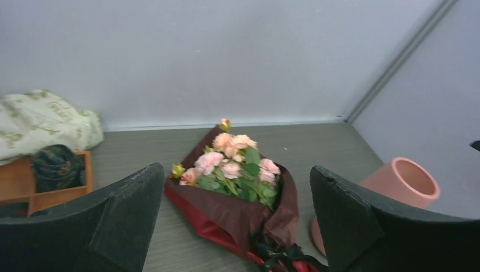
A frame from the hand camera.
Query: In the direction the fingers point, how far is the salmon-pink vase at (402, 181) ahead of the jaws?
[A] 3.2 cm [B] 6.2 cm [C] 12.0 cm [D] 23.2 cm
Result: [C]
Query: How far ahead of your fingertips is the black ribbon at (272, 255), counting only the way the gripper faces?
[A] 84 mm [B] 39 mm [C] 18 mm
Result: [B]
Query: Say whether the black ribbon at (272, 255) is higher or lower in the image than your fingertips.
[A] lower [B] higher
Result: [A]
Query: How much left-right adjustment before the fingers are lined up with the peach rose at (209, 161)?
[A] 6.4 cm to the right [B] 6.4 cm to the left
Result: [B]
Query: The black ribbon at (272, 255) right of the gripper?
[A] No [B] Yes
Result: [B]
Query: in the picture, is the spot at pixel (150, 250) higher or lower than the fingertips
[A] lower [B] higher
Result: [A]
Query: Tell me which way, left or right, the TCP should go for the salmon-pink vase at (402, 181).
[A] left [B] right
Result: [B]
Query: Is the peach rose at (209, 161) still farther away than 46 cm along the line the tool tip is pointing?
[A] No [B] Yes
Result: [A]
